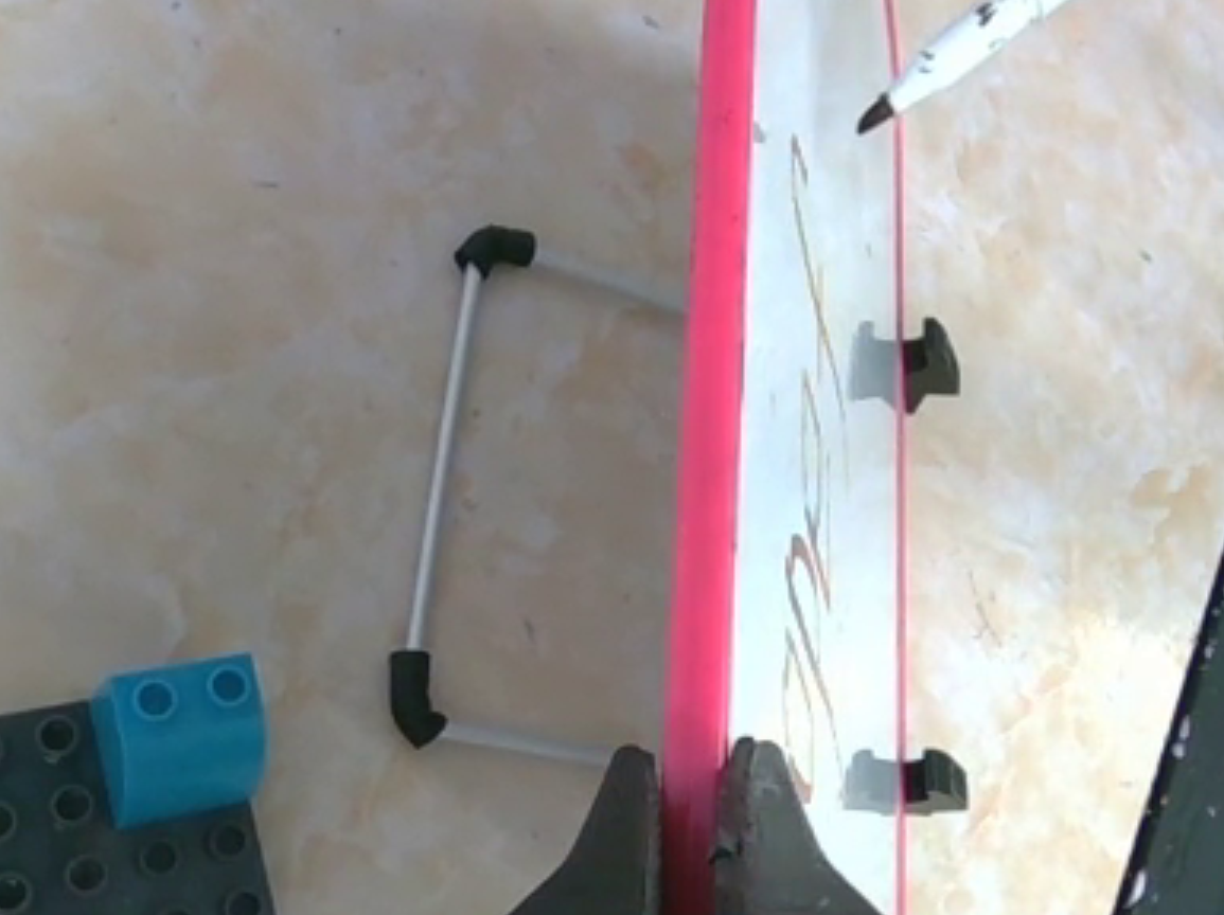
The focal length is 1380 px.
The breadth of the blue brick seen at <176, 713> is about 3.4 centimeters.
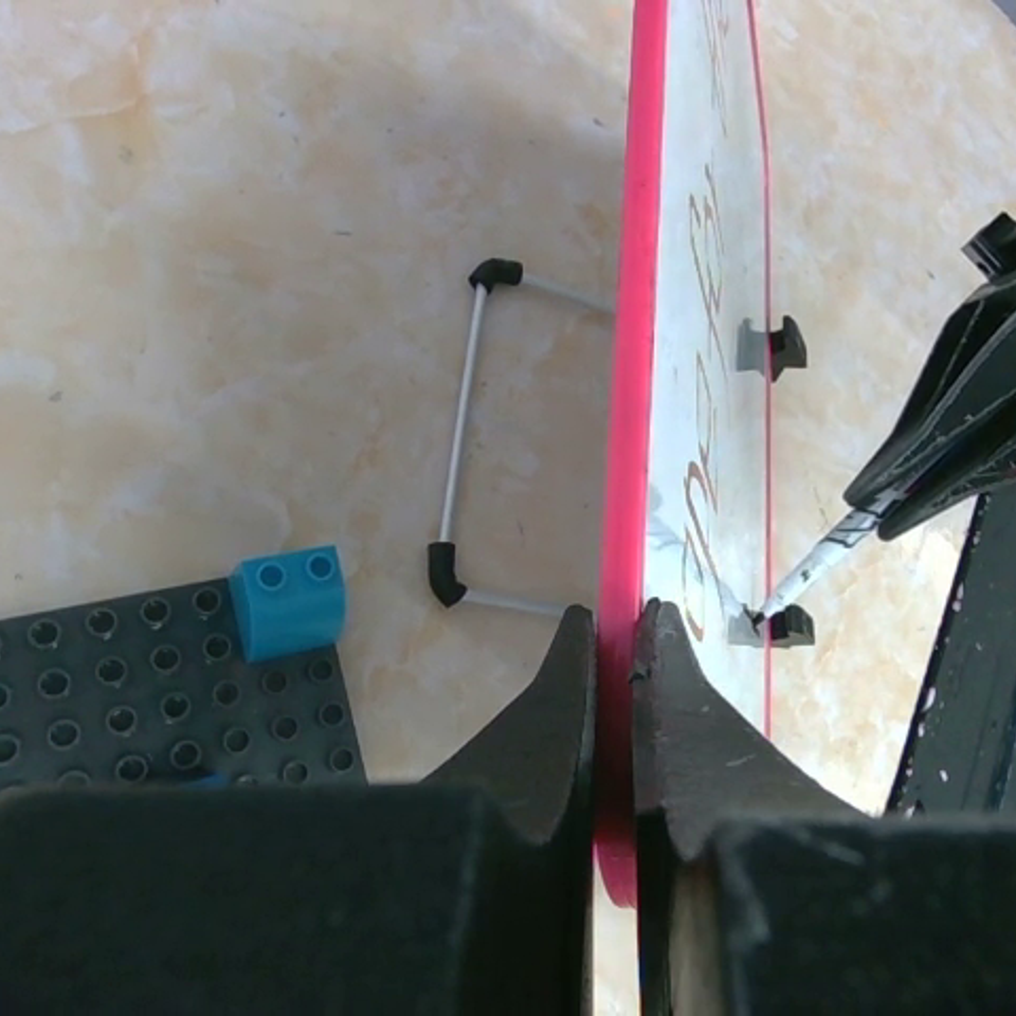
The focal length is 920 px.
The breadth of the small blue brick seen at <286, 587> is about 3.4 centimeters.
